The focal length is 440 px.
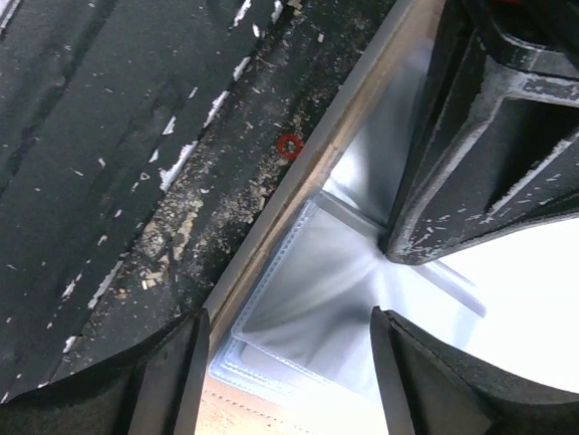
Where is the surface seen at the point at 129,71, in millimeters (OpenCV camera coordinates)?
(-47, -43, 128)

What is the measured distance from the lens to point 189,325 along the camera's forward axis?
0.117m

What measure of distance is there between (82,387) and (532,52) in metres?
0.099

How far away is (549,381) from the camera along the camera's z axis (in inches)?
8.05

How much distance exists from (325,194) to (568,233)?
114 mm

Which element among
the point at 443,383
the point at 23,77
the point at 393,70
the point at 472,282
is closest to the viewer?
the point at 443,383

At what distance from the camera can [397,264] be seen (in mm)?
165

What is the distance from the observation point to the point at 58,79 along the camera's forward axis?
124 mm

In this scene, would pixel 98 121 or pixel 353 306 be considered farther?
pixel 353 306

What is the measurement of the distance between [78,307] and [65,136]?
0.055 meters

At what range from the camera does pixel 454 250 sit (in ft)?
0.469

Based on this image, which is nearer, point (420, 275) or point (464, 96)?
point (464, 96)

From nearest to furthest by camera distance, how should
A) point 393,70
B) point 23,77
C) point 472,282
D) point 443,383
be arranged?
1. point 443,383
2. point 23,77
3. point 393,70
4. point 472,282

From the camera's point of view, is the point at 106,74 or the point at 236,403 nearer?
the point at 106,74

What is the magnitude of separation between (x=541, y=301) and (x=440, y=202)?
0.104 m

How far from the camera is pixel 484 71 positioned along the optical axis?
87 millimetres

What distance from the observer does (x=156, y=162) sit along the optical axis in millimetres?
137

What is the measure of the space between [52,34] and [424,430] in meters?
0.136

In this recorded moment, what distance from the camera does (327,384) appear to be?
0.556 ft

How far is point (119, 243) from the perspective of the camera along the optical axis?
0.460 feet

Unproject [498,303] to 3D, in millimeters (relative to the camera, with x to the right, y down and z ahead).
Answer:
(90, 37, 186)

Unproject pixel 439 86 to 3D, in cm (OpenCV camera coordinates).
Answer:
(4.1, -3.6, 11.9)

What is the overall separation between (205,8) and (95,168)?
0.058 meters
